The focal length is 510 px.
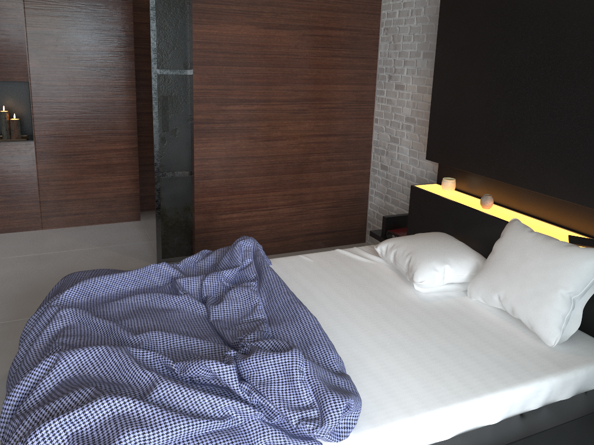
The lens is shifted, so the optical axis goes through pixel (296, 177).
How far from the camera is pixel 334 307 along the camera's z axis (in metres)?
2.38

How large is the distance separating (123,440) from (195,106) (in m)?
2.63

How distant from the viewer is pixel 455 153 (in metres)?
3.14

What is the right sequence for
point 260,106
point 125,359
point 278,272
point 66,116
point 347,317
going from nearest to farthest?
point 125,359 < point 347,317 < point 278,272 < point 260,106 < point 66,116

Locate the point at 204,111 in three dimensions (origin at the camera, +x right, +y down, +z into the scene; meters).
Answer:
(-0.66, -0.47, 3.67)

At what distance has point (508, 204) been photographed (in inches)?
115

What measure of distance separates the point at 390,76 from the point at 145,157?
2.54m

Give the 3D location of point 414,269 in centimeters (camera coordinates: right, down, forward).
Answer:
(58, 46, 255)

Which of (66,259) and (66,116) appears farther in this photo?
(66,116)

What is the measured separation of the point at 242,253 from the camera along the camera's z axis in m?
2.46

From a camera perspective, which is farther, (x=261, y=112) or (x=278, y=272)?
(x=261, y=112)

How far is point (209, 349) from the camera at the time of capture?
183 cm

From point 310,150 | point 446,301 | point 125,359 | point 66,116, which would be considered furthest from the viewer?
point 66,116

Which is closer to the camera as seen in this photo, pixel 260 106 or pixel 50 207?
pixel 260 106

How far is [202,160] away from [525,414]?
8.58 ft

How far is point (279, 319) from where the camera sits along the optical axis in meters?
2.01

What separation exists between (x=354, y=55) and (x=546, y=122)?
1857 millimetres

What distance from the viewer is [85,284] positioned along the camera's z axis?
2.19m

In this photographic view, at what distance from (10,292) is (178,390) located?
8.01ft

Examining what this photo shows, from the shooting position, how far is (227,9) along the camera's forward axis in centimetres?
358

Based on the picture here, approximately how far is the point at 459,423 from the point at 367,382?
33cm

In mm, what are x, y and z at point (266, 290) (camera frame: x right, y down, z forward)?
(-129, 482, 2178)

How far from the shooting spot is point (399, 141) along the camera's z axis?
156 inches
